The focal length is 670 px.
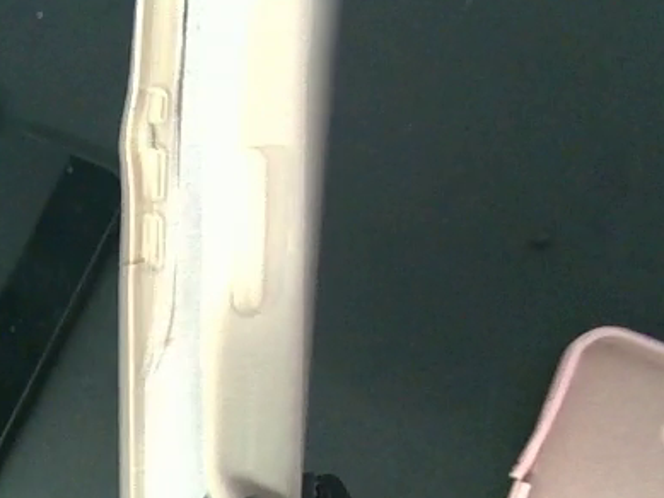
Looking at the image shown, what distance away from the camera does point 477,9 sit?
28.4cm

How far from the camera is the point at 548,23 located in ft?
0.922

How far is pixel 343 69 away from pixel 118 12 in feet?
0.345

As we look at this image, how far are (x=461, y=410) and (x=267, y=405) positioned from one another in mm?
186

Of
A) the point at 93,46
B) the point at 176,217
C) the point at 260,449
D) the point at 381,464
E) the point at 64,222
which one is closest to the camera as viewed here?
the point at 260,449

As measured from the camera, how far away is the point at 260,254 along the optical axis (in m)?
0.063

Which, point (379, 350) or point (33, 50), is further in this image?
point (33, 50)

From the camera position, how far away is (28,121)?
279 mm

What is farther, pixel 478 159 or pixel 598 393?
pixel 478 159

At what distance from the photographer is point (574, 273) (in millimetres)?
251

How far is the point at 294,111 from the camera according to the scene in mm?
63

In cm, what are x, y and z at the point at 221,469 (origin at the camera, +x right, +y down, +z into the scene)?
(-1.1, 2.2, 6.5)

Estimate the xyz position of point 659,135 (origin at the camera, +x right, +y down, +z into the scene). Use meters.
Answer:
(0.121, -0.042, 0.265)

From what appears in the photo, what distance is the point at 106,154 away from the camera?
10.71 inches

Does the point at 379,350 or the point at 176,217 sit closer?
the point at 176,217

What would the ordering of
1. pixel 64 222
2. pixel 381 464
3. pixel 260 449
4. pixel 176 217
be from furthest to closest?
pixel 64 222
pixel 381 464
pixel 176 217
pixel 260 449

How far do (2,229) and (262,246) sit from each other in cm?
23.3

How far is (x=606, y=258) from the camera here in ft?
0.828

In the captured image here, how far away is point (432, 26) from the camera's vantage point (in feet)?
0.929

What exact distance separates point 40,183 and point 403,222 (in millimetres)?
147

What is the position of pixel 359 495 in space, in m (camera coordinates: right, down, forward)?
(0.009, 0.086, 0.231)

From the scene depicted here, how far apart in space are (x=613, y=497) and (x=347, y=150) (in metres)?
0.154
